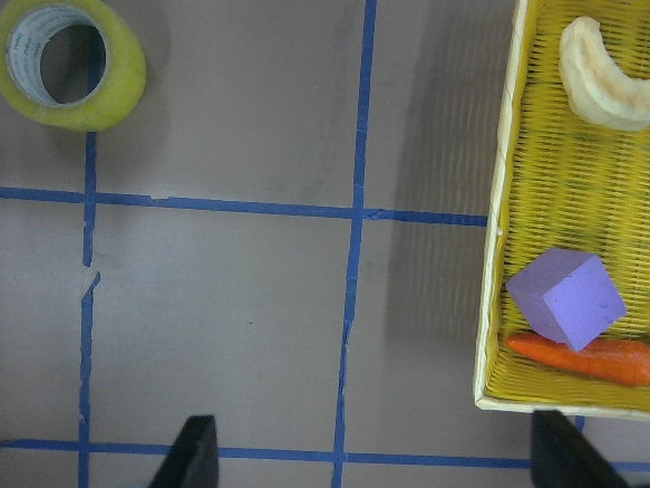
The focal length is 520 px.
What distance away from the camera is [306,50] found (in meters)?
0.46

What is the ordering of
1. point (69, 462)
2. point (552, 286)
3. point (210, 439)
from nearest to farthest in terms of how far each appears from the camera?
point (210, 439) → point (552, 286) → point (69, 462)

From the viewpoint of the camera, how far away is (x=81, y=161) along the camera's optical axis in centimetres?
46.8

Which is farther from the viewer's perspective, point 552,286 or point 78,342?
point 78,342

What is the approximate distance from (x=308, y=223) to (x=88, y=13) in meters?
0.25

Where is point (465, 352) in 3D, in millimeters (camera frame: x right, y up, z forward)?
(135, -104, 497)

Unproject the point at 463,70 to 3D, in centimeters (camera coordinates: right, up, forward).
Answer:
(12.6, 15.8, 46.9)

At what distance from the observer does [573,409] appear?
425 mm

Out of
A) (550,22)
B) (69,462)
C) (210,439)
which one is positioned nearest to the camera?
(210,439)

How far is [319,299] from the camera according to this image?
0.49m

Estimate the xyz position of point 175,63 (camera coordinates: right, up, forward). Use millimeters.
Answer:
(-133, 161, 461)

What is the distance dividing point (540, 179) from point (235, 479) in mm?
405

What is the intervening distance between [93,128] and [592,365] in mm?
487

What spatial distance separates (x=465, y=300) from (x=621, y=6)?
0.30m

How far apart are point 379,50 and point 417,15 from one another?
0.05 meters

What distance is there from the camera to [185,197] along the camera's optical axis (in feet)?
1.55

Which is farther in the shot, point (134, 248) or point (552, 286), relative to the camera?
point (134, 248)

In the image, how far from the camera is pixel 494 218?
0.41m

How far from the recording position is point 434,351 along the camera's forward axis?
49.6cm

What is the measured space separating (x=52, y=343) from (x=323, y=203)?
0.28 m

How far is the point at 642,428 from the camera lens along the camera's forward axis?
0.51 m

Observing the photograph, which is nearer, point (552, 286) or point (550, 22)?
point (552, 286)

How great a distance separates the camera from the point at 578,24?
0.43 metres
